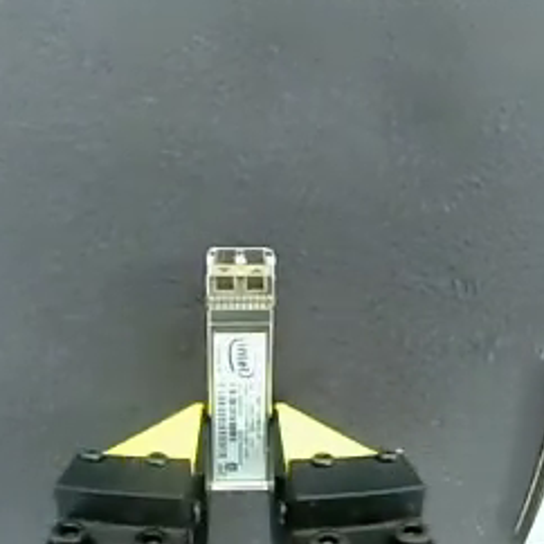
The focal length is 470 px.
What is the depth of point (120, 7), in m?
0.12
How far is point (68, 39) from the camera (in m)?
0.12
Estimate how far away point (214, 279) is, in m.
0.10
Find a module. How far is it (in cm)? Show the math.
Position in the image: (239, 385)
Edge pixels: (207, 369), (273, 369)
Size in pixels = 273 − 207 = 66 px
Actual size ≈ 1.4 cm
Depth = focal length × actual size / size in pixels = 470 × 1.4 / 66 = 10.0 cm
